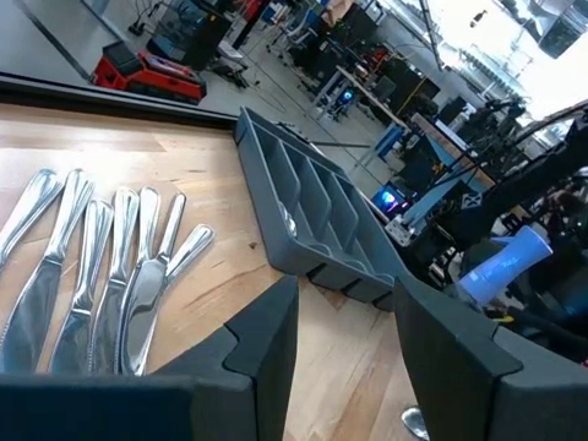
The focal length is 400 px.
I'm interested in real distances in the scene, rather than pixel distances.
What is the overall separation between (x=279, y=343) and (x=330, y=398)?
0.26 meters

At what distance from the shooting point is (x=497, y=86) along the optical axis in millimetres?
4099

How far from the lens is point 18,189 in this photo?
0.870 ft

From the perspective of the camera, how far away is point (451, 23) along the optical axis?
4112 millimetres

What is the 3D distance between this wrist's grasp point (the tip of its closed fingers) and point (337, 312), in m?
0.32

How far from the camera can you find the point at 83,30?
2.63 metres

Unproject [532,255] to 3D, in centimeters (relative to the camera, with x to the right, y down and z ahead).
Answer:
(33.8, 5.0, 54.7)

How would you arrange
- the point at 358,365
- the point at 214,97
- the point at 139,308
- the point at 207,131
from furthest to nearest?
1. the point at 214,97
2. the point at 207,131
3. the point at 358,365
4. the point at 139,308

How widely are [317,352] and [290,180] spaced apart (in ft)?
0.90

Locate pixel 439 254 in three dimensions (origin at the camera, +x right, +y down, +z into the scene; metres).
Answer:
(0.265, 0.062, 0.712)

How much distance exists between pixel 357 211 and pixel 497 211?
0.753 ft

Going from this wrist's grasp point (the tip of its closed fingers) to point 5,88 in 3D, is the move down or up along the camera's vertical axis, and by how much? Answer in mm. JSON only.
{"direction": "up", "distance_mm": 120}

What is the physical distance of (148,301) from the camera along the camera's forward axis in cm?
26.5

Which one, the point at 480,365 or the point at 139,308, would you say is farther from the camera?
the point at 139,308

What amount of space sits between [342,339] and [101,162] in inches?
10.67

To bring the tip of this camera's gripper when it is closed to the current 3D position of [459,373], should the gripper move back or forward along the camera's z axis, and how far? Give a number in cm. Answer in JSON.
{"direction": "back", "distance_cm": 4.2}

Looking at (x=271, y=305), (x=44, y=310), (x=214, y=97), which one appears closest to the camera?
(x=271, y=305)

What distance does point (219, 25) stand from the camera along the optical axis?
10.810 feet

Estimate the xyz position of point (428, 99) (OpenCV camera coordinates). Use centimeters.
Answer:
(141.0, -126.5, 411.5)

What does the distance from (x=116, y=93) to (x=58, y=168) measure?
0.467 feet

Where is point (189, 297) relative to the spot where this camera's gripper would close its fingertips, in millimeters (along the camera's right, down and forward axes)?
(-91, 36, 185)

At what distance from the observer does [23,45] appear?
1.99 metres

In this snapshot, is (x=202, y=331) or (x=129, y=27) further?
(x=129, y=27)

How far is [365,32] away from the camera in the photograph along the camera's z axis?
13.750 feet

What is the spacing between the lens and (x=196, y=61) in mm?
3375

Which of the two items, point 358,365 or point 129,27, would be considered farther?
point 129,27
